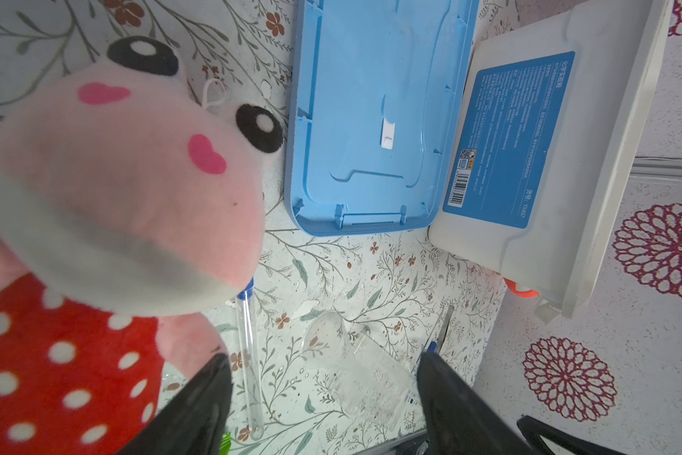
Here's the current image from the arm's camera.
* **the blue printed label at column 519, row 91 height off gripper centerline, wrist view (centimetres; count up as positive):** 7.4
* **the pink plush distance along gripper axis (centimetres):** 2.3
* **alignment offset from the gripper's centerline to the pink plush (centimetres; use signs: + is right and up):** [-6.8, 5.9]
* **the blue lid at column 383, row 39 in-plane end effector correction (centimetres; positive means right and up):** [5.6, 11.8]
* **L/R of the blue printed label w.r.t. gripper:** right
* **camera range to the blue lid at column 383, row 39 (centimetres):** 25.0
